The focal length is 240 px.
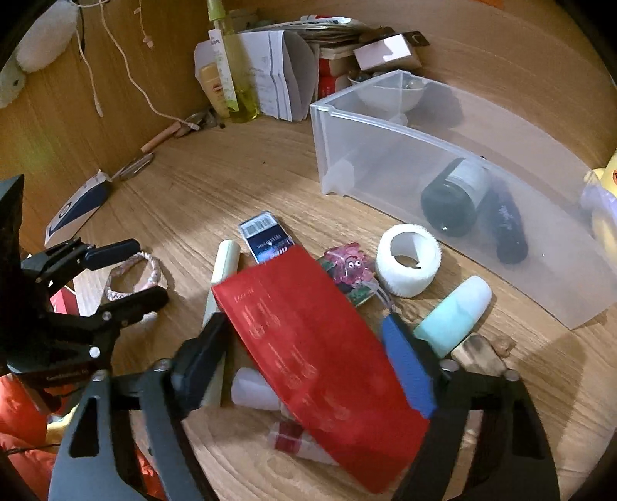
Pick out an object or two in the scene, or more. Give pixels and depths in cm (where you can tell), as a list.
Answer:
- clear plastic bin (444,162)
- mint tube (455,316): 10.9 cm
- pink clip (347,266): 13.0 cm
- barcode box (266,235): 16.2 cm
- white tape roll (409,262)
- red foil packet (309,347): 10.0 cm

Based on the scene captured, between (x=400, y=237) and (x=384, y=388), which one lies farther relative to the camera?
(x=400, y=237)

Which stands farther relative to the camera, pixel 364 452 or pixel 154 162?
pixel 154 162

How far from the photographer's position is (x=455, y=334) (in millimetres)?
105

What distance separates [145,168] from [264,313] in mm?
327

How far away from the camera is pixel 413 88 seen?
19.3 cm

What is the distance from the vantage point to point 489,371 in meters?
0.084

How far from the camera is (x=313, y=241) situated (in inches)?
6.55

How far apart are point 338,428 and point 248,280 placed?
0.271 ft

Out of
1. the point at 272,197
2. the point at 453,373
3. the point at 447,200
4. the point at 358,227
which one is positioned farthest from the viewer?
the point at 272,197

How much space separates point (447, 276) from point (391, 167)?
0.079 m

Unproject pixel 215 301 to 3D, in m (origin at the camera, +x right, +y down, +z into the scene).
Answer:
(-0.051, 0.026, 0.129)

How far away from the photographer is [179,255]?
6.90 inches

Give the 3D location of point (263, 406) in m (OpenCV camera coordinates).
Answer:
(-0.019, 0.071, 0.095)

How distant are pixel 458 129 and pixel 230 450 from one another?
0.337 meters

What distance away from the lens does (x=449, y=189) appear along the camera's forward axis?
115 mm

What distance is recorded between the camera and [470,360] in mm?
91

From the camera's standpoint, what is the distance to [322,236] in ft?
0.551
